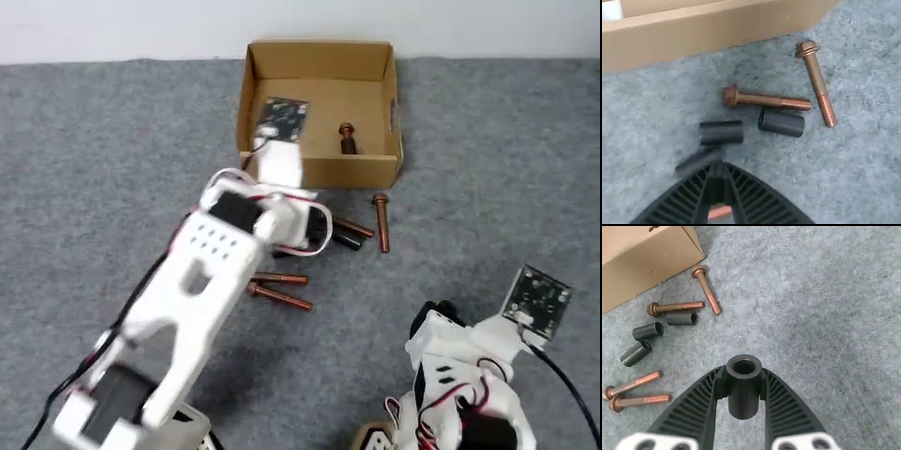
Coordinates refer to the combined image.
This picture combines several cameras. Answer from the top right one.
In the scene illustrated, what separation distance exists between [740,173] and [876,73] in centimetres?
19.5

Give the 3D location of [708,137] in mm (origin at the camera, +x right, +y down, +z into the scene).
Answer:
(-32, 19, 208)

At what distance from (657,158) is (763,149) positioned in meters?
0.085

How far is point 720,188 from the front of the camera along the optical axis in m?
0.114

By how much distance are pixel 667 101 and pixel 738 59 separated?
69 millimetres

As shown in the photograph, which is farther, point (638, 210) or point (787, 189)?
point (787, 189)

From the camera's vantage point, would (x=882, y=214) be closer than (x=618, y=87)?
No

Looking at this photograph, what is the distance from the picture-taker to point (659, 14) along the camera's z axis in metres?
0.164

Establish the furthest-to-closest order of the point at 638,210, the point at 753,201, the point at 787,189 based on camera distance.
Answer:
the point at 787,189 > the point at 638,210 > the point at 753,201

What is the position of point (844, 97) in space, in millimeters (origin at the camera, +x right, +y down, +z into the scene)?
(82, -12, 250)

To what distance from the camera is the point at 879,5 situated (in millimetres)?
272

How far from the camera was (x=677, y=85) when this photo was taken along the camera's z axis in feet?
0.741

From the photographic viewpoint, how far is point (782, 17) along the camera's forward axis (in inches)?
8.22

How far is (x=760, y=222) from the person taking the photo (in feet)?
0.287

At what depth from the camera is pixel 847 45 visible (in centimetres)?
26.0

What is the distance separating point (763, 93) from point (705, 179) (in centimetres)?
13.6

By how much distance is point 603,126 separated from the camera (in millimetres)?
210

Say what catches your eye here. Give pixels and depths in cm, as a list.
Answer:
- cardboard box [696,31]: 19.0 cm
